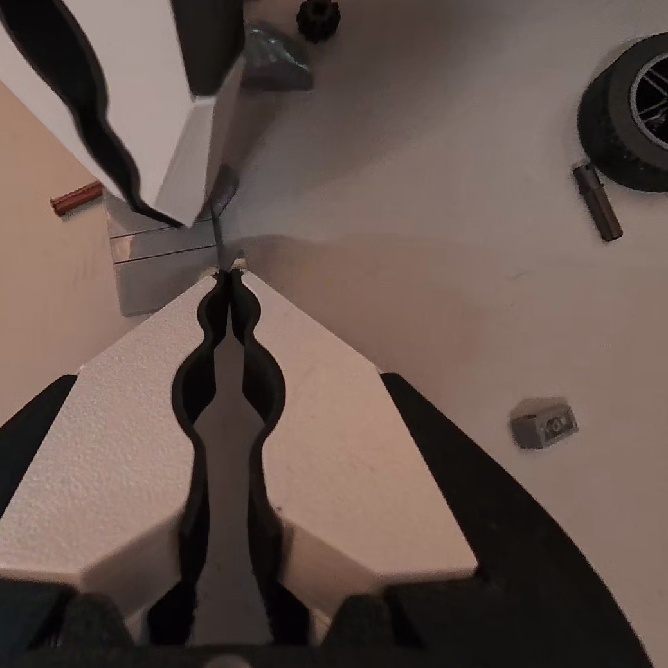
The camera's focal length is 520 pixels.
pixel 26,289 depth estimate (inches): 6
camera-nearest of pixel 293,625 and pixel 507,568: pixel 507,568
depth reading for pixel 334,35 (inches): 7
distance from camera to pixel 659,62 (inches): 7
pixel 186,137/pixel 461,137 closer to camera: pixel 186,137
